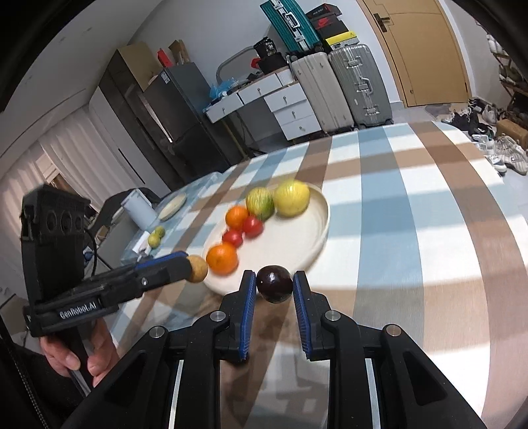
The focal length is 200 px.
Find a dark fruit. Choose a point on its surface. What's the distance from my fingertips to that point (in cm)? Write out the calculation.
Where the fingertips would meet: at (275, 284), depth ≈ 12.9 cm
Dark fruit: at (275, 284), depth ≈ 12.4 cm
Forward = object depth − fingertip depth = 12.4 − 12.9 = -0.5 cm
Right of the fingertips ≈ 0.0 cm
Down from the fingertips ≈ -0.1 cm
Distance = √(forward² + right² + down²) = √((-0.5)² + 0.0² + (-0.1)²) = 0.5 cm
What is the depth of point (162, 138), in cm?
238.8
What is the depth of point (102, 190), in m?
2.580
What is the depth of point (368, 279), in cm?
17.9
